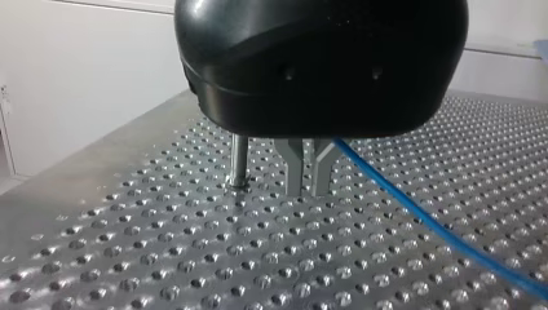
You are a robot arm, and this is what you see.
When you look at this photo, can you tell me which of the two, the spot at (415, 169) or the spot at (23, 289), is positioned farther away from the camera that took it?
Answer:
The spot at (415, 169) is farther.
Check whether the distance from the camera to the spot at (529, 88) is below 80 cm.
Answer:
no
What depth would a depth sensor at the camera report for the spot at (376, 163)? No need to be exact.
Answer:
That's 35 cm.
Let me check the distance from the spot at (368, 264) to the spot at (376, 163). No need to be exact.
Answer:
15 cm or so.
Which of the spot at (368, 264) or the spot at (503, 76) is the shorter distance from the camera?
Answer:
It's the spot at (368, 264).
